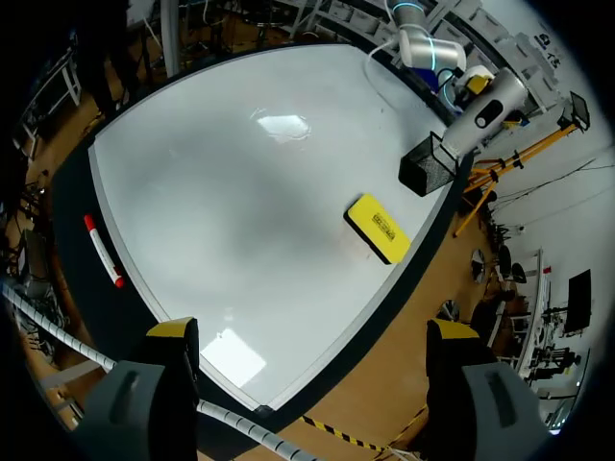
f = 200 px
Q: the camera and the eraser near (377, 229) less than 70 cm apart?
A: Yes.
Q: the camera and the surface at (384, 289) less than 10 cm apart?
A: No.
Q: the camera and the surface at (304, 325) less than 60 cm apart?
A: Yes.
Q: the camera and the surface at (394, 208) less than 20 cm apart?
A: No.
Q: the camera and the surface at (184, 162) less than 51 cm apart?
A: Yes.
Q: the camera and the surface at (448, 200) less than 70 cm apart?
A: Yes.
